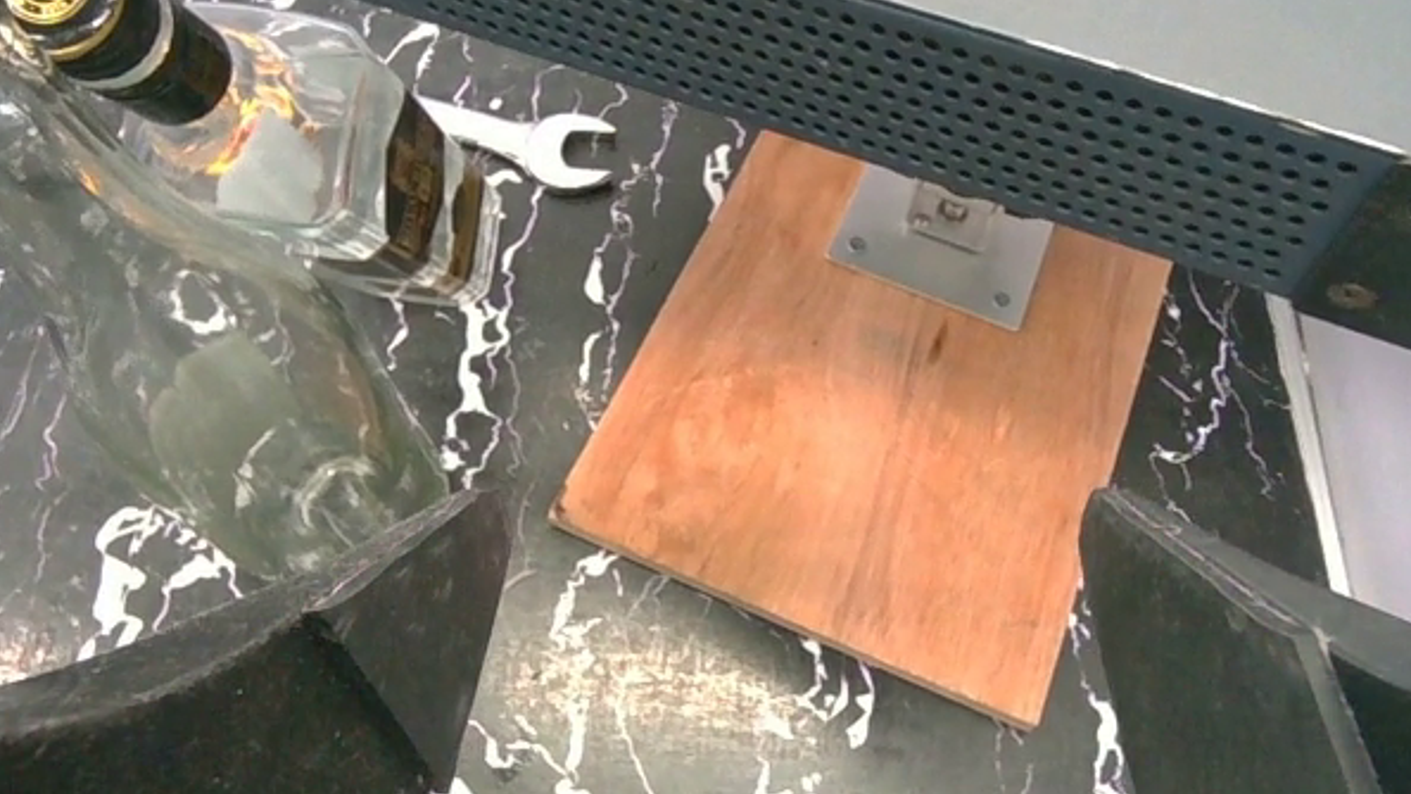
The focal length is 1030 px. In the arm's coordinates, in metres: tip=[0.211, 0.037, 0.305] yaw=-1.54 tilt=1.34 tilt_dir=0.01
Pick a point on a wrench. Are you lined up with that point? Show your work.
Wrench: pixel (526, 141)
Where the gripper would land if lowered vertically: (735, 752)
Error right in the image ≈ -0.113 m
Error up in the image ≈ 0.296 m
Image right, in the arm's axes = (cos(yaw), sin(yaw)) = (cos(-1.54), sin(-1.54)) = (0.031, -1.000)
Image up, in the arm's axes = (-sin(yaw), cos(yaw)) = (1.000, 0.031)
Move = error right × image right + error up × image up = -0.113 × (0.031, -1.000) + 0.296 × (1.000, 0.031) = (0.292, 0.122) m
Goal = tip + move = (0.211, 0.037) + (0.292, 0.122) = (0.503, 0.159) m
Length of the move = √(0.292² + 0.122²) = 0.316 m
Lined up (within 0.02 m)? 0.316 ≥ 0.02, so no
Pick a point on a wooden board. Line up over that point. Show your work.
Wooden board: pixel (849, 455)
Where the gripper would land if lowered vertically: (735, 752)
Error right in the image ≈ 0.048 m
Error up in the image ≈ 0.125 m
Image right, in the arm's axes = (cos(yaw), sin(yaw)) = (cos(-1.54), sin(-1.54)) = (0.031, -1.000)
Image up, in the arm's axes = (-sin(yaw), cos(yaw)) = (1.000, 0.031)
Move = error right × image right + error up × image up = 0.048 × (0.031, -1.000) + 0.125 × (1.000, 0.031) = (0.126, -0.044) m
Goal = tip + move = (0.211, 0.037) + (0.126, -0.044) = (0.337, -0.007) m
Length of the move = √(0.126² + (-0.044)²) = 0.133 m
Lined up before the move (within 0.02 m)? 0.133 ≥ 0.02, so no
